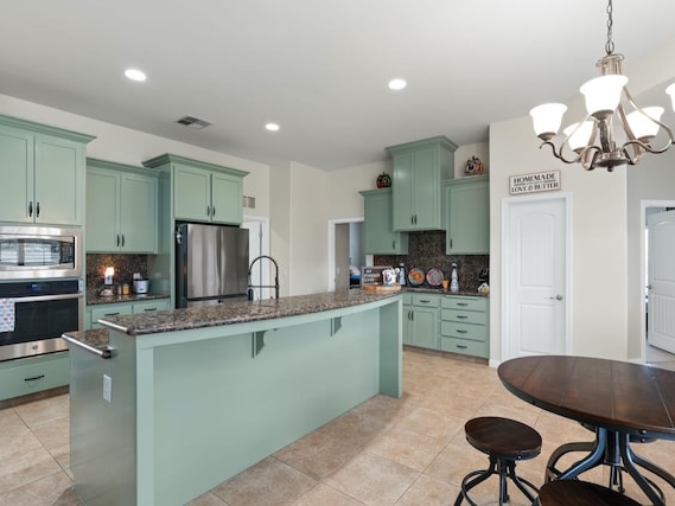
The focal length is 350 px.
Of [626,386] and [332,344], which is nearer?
[626,386]

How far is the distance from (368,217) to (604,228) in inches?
121

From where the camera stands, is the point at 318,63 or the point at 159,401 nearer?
the point at 159,401

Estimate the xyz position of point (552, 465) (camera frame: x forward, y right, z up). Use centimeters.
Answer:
(200, 122, -121)

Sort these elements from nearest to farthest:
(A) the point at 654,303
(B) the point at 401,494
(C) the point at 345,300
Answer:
(B) the point at 401,494, (C) the point at 345,300, (A) the point at 654,303

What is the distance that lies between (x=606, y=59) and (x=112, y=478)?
3332 millimetres

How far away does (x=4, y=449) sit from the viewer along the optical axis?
2496mm

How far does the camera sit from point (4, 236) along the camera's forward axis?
3.08 m

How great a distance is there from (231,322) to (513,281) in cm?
359

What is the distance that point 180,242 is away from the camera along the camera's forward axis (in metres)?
4.25

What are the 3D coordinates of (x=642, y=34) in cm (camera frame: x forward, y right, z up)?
(254, 222, 159)

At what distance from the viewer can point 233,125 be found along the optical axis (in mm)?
4266

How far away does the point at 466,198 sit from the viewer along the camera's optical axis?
15.3 ft

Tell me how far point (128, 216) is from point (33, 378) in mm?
1842

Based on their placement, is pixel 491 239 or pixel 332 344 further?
pixel 491 239

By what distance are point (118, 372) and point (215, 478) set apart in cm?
92

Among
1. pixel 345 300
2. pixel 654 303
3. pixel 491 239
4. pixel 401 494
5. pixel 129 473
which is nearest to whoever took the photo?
pixel 129 473

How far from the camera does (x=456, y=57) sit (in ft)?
9.26

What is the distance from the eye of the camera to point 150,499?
1570 millimetres

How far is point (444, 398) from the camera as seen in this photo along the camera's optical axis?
11.0 ft

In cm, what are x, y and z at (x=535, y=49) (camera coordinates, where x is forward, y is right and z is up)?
(270, 153, 157)

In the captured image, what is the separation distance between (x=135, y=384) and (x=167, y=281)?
2992 millimetres

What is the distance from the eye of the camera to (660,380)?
1756 mm
